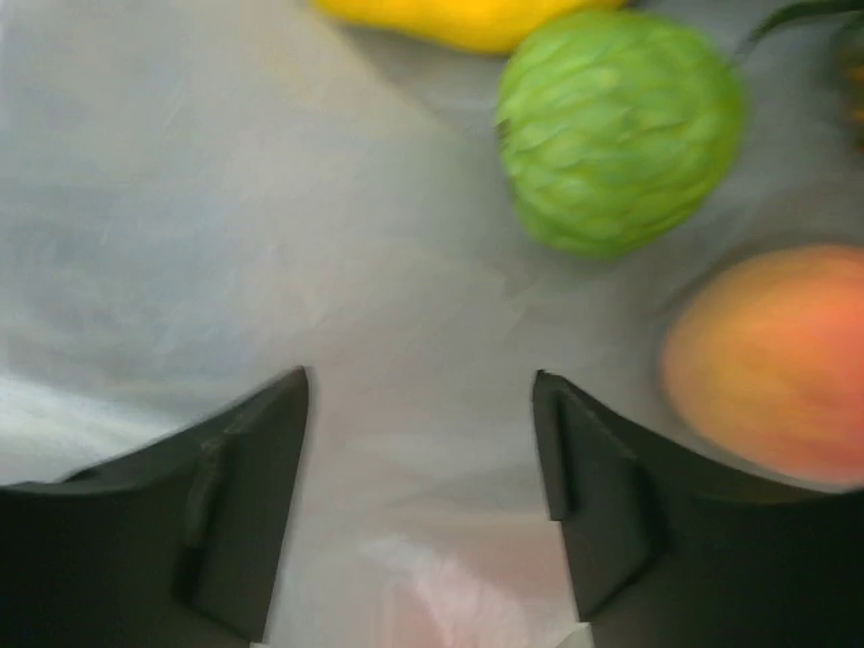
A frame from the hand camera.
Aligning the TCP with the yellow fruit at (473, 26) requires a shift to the right.
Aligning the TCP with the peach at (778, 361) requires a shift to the right.
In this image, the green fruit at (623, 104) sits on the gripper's right.
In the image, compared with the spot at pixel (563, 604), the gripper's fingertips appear higher.
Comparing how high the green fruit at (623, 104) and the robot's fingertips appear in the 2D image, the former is higher.
